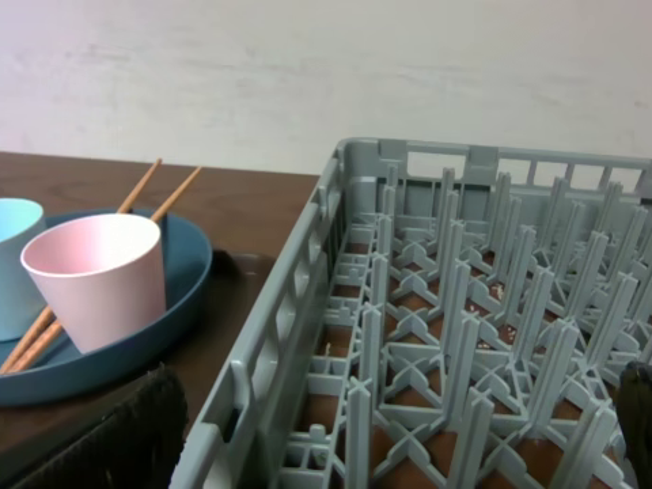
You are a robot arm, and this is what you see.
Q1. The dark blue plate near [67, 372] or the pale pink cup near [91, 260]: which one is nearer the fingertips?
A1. the dark blue plate

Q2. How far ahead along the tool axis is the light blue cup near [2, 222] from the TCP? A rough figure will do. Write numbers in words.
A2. nine inches

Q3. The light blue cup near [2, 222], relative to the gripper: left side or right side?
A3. left

